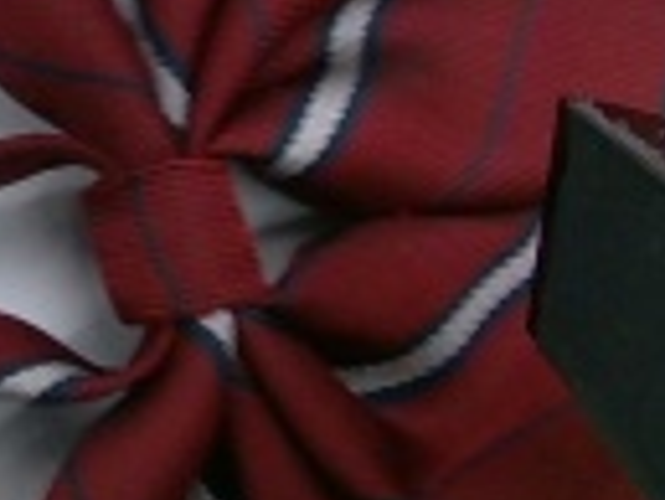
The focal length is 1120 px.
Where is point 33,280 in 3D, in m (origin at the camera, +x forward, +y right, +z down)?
(0.127, -0.035, 0.004)

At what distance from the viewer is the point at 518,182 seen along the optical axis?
13.0 centimetres

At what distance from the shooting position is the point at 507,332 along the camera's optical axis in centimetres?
12.7

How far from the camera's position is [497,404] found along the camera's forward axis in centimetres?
12.2

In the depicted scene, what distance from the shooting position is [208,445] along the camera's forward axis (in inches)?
4.41

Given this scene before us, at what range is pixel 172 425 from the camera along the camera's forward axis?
0.11 m

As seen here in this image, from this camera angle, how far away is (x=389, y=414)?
0.394ft

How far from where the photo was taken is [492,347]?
12.6cm

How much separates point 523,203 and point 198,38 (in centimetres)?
4.1

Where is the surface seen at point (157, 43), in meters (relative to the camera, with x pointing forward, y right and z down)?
(0.115, -0.018, -0.021)

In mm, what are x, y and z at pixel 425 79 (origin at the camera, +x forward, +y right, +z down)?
(127, 10, -19)

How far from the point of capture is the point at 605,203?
0.299 feet

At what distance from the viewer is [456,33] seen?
0.13 meters

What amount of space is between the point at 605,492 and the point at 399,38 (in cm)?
5.0
